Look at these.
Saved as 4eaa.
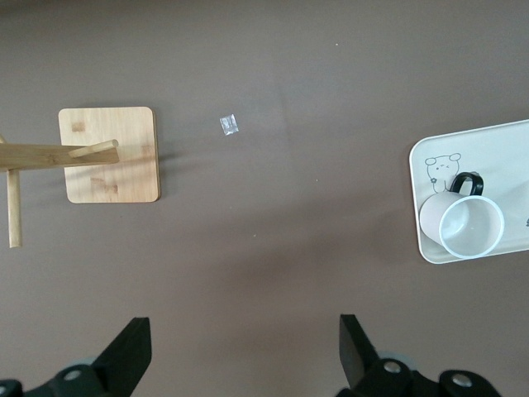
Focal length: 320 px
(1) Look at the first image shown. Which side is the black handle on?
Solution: right
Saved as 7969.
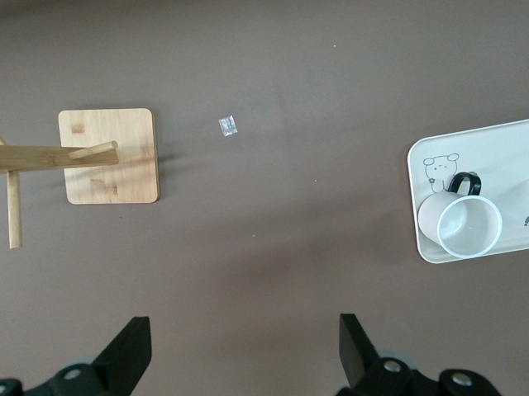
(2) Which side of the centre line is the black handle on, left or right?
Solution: right
